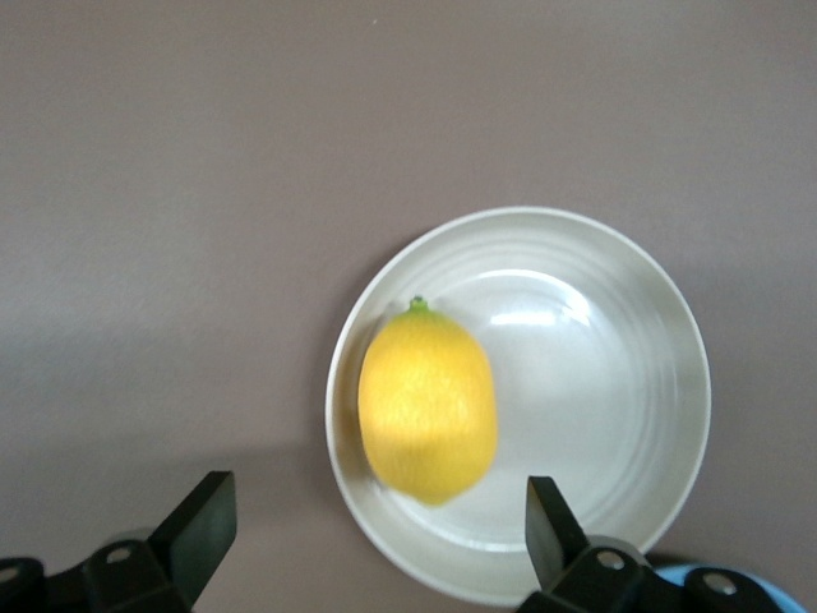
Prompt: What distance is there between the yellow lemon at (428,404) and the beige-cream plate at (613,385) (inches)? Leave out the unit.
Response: 4.7

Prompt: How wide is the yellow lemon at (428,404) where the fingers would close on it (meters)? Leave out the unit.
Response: 0.058

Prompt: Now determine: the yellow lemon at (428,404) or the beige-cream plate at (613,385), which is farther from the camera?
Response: beige-cream plate

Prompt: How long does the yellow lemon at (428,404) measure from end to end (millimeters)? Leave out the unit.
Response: 89

